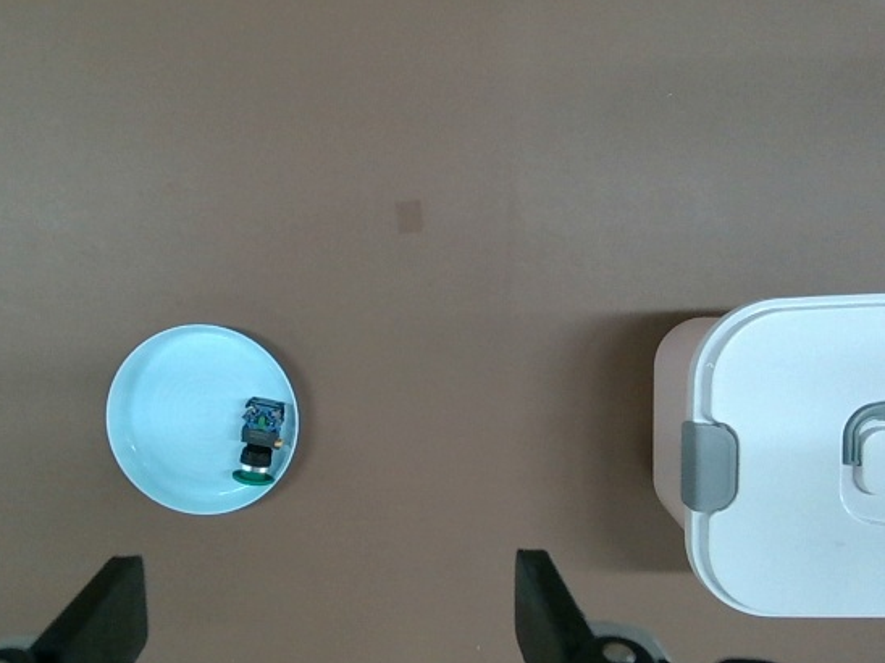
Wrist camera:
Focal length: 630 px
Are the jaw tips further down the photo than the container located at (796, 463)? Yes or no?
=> yes
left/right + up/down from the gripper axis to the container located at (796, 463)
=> 12.4 inches to the right and 2.4 inches down
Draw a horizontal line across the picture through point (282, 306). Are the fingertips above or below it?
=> below
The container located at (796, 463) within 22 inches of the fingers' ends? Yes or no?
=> yes
